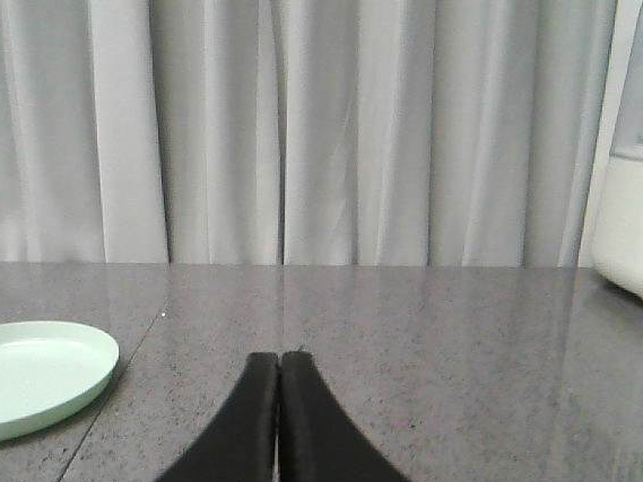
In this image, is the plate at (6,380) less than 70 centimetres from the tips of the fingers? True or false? true
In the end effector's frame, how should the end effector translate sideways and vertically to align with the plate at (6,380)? left: 21.6 centimetres / down: 19.0 centimetres
